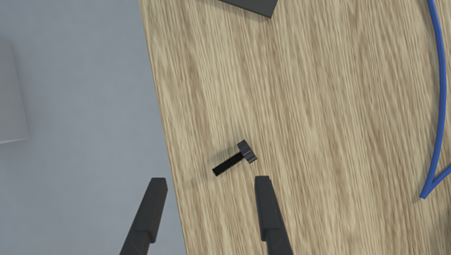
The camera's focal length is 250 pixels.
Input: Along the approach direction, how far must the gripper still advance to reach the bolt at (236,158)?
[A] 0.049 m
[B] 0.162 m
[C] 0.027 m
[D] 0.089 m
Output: [D]
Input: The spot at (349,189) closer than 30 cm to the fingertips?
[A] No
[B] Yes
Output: [B]
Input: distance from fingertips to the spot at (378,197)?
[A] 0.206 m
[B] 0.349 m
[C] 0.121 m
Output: [A]
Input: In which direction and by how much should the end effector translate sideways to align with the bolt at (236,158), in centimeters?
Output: right 2.0 cm
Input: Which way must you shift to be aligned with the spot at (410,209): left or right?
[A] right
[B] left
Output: [A]
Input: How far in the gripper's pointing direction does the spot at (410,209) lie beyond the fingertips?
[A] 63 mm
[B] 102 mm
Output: [A]
